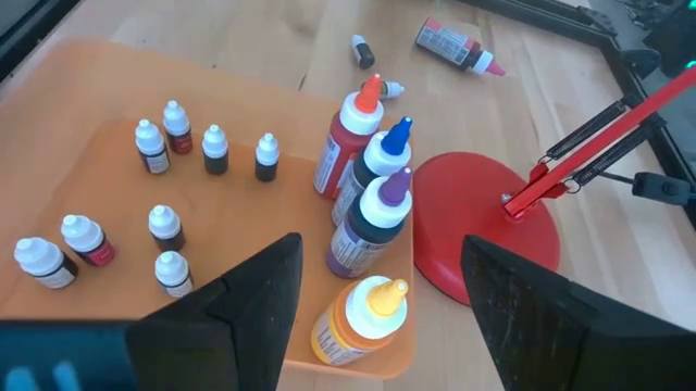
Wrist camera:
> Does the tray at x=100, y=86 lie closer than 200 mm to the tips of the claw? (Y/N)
N.
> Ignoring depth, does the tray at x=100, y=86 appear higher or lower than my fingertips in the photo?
Higher.
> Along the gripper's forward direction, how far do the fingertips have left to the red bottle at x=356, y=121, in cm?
13.8 cm.
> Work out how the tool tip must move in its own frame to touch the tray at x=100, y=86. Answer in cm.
20.5 cm left; 3.9 cm up; 19.2 cm forward.
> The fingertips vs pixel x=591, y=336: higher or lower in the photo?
Higher.
